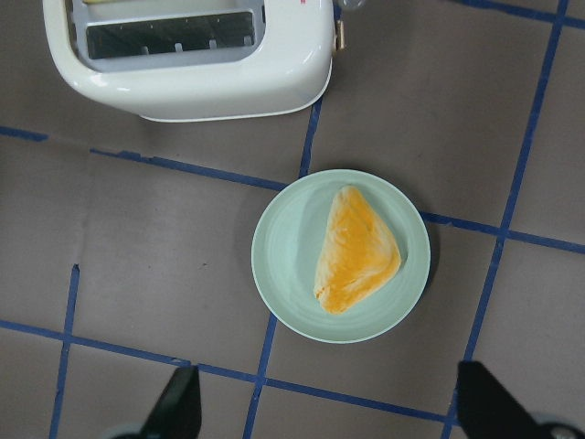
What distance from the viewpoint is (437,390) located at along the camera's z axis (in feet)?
1.681

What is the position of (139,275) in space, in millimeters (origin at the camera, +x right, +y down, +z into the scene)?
(-186, 68, 511)

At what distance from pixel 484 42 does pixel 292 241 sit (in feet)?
0.996

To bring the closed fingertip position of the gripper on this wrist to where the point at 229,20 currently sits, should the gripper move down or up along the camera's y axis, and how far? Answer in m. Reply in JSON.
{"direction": "up", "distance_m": 0.210}

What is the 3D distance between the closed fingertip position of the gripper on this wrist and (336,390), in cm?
39.0

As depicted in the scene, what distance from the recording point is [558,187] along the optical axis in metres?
0.476

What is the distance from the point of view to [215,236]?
501mm

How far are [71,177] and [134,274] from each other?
136mm

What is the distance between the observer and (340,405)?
1.708 ft

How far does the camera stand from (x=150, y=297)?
51.4 centimetres

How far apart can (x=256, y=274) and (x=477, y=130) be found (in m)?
0.295

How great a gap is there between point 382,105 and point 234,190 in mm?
193

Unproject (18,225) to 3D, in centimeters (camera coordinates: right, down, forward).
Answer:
(-33.2, 0.7, 51.0)

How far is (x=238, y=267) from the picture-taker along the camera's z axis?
505 mm

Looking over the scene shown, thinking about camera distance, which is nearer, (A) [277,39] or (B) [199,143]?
(A) [277,39]

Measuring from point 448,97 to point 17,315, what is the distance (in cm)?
57.5

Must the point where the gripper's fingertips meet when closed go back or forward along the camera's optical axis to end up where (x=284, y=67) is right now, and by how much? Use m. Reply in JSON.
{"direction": "forward", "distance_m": 0.159}

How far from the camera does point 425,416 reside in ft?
1.698

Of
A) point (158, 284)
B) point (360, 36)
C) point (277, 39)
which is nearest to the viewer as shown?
point (277, 39)

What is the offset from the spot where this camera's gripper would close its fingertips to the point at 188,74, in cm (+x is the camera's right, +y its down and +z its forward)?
(-9.2, -16.8, 16.3)

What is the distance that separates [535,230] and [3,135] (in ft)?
2.055

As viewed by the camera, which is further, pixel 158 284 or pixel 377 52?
pixel 158 284

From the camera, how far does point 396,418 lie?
20.45 inches

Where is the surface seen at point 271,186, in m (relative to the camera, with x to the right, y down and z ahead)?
(-0.026, -0.039, 0.491)

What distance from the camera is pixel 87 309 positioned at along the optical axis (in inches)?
20.47

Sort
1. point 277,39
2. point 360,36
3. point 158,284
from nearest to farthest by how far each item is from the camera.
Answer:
point 277,39
point 360,36
point 158,284
